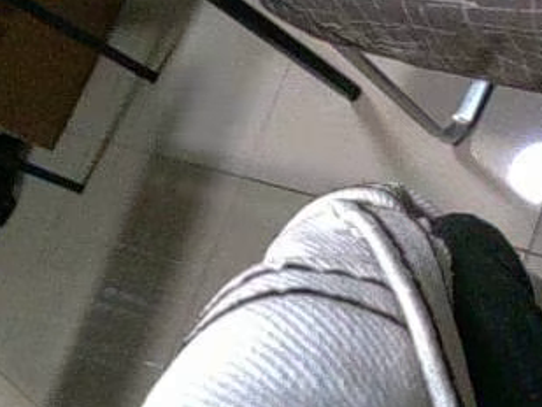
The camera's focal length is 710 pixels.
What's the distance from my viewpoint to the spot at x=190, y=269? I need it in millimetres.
1224 millimetres
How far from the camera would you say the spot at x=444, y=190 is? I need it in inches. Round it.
36 inches
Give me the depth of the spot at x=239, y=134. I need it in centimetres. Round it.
125 centimetres
